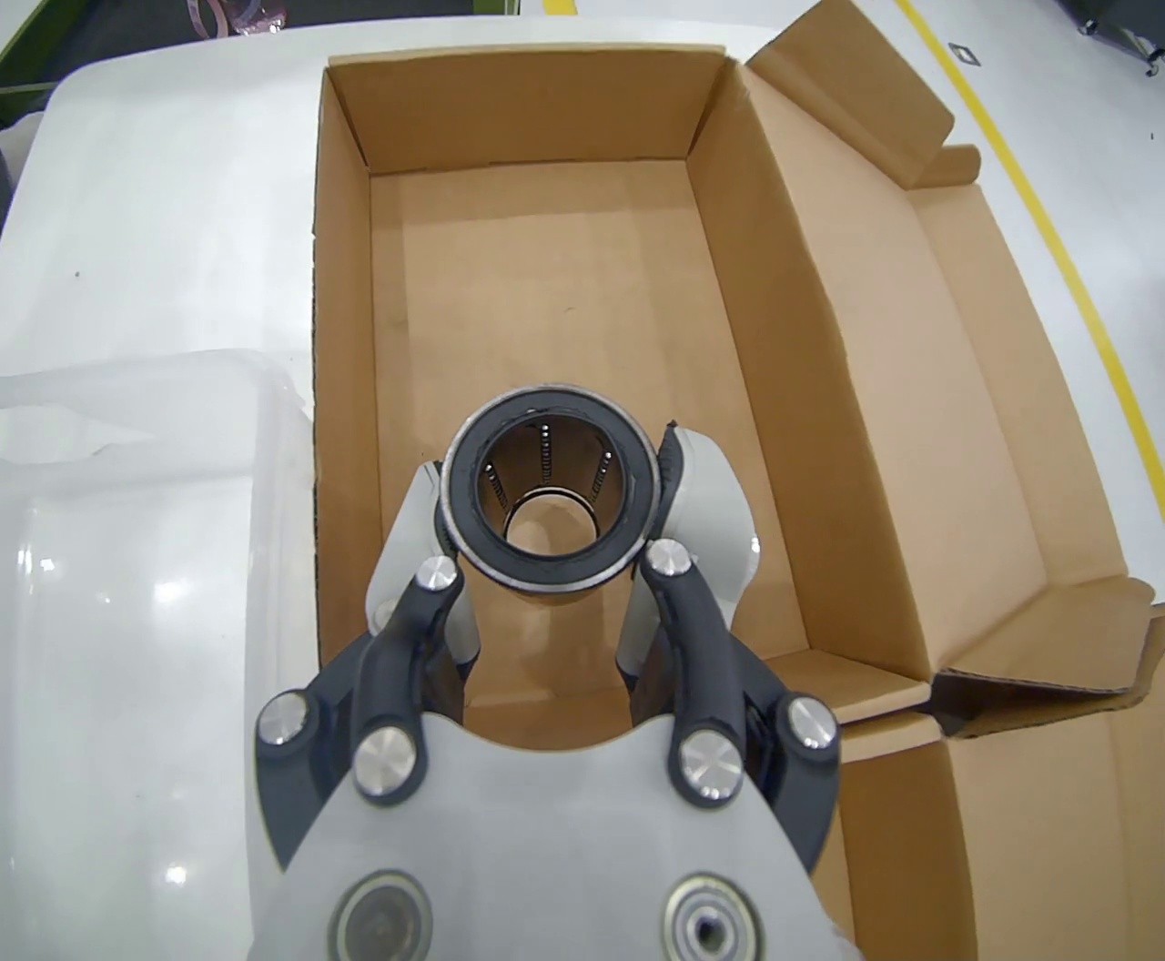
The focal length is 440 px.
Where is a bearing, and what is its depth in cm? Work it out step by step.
Position in the image: (556, 571)
Edges: (549, 384), (549, 595)
Size in the image = 595 - 384 = 211 px
True size ≈ 5.2 cm
Depth = focal length * true size / size in the image = 440 * 5.2 / 211 = 10.8 cm
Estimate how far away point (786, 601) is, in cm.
21.6
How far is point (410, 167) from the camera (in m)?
0.258
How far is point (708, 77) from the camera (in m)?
0.231
